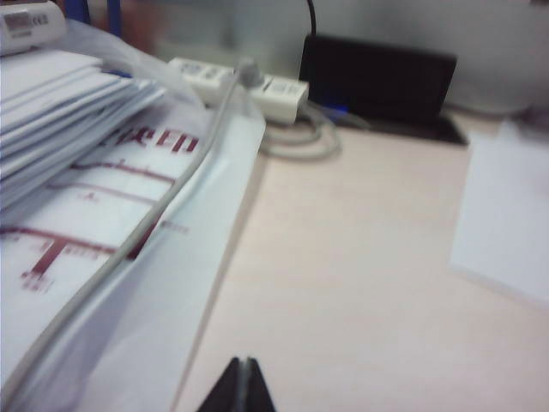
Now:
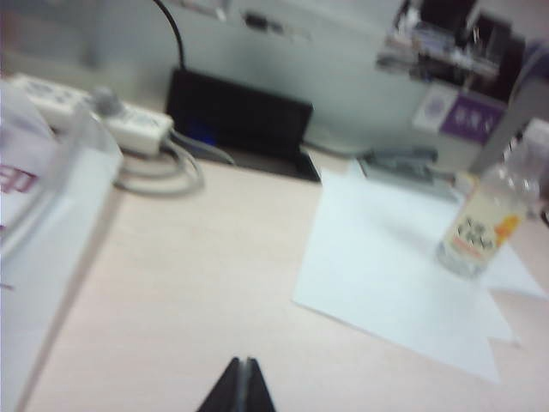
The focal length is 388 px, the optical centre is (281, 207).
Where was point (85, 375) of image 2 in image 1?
[252, 314]
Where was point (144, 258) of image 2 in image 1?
[293, 215]
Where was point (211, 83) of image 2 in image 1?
[345, 48]
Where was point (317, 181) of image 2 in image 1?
[465, 145]
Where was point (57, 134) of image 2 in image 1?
[208, 109]
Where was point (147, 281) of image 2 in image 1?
[298, 235]
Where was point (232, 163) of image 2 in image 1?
[369, 128]
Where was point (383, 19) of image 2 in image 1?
out of view
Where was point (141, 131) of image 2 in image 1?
[281, 99]
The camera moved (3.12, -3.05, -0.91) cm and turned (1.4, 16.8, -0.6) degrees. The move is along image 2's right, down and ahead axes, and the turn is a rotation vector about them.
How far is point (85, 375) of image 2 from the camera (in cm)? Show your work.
In image 1: (252, 314)
Lens distortion: small
Without the rotation = (252, 314) rotated by (-1.4, -16.8, 0.6) degrees = (129, 331)
Shift in x = 129 − 85 = 44 px
Pixels from centre = 129 − 281 = -152 px
Depth = (focal length × move right − pixels from centre × move ahead) / shift = (388 × 3.12 − (-152) × (-0.91)) / 44 = (1210.56 − 138.32) / 44 = 1072.24 / 44 = 24.4 cm
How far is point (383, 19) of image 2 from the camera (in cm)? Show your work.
In image 1: out of view, so can't triangulate
Depth ≈ 74.3 cm
